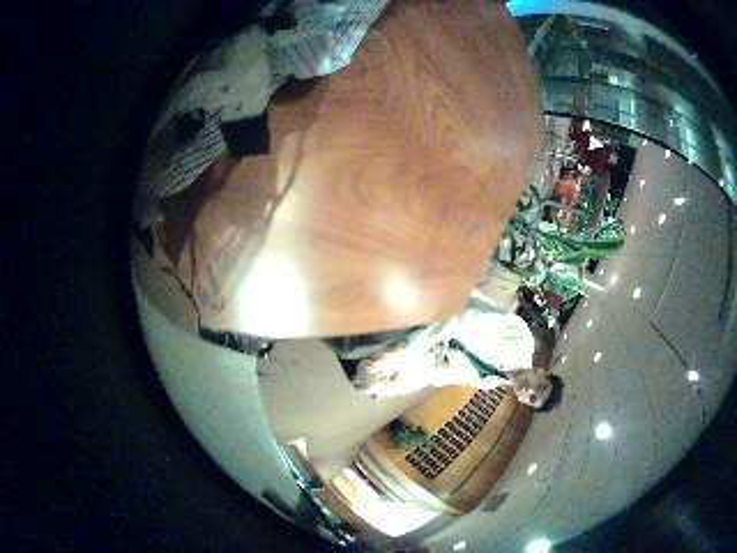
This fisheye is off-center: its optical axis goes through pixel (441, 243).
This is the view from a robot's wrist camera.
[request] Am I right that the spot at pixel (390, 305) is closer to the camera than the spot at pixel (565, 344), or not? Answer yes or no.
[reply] yes
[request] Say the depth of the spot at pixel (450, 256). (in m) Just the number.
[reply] 0.29
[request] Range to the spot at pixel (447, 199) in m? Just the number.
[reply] 0.23
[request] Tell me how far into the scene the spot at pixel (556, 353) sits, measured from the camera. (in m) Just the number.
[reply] 4.84
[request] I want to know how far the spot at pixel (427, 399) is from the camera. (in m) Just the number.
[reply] 3.40
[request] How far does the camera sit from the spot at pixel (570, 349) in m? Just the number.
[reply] 4.33
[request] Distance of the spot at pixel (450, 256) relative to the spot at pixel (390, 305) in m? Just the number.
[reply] 0.12
